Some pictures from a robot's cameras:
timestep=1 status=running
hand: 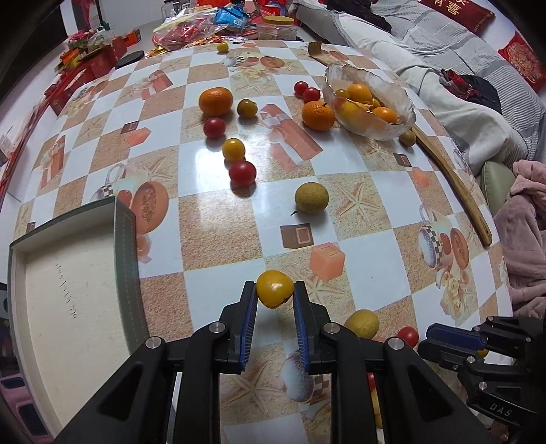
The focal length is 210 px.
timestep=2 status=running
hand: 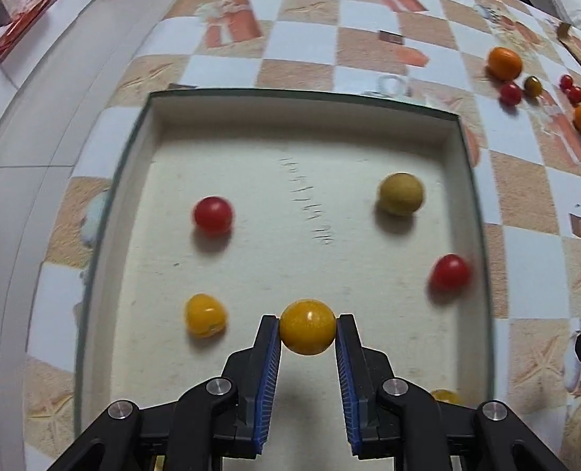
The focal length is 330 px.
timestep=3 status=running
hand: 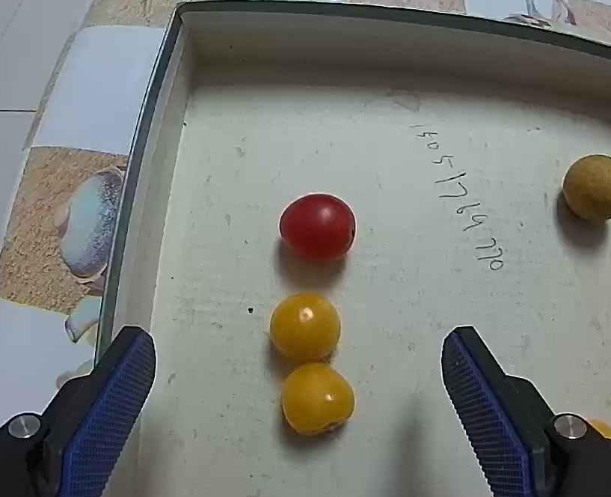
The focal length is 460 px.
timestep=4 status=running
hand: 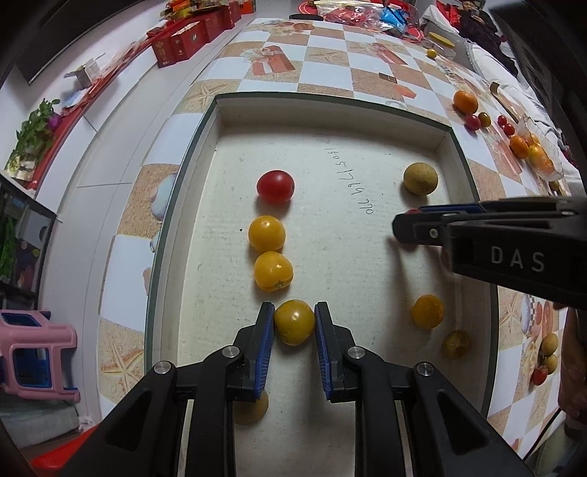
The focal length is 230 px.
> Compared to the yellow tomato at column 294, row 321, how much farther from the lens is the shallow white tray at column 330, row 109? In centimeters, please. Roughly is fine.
5
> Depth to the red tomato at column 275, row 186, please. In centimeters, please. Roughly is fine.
13
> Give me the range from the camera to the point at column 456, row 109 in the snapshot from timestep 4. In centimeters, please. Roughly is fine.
21
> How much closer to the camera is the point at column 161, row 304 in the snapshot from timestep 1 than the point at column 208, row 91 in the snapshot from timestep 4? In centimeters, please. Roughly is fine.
5
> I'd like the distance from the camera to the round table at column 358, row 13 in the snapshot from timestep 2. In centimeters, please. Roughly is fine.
28
